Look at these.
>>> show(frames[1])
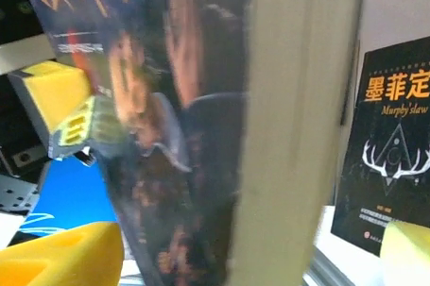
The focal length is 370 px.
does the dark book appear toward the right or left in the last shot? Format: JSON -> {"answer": "right"}
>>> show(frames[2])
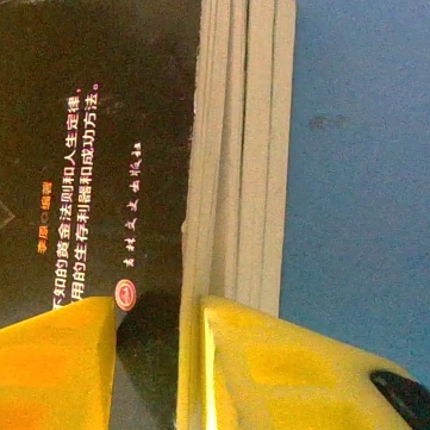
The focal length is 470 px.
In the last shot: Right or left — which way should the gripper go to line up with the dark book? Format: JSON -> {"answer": "left"}
